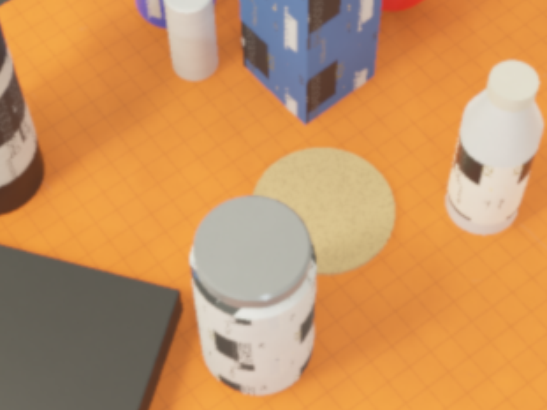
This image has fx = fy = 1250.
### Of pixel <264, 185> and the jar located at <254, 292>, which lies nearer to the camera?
The jar located at <254, 292>

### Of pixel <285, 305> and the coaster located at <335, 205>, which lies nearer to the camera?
Pixel <285, 305>

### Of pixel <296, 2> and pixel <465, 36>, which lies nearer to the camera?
Pixel <296, 2>

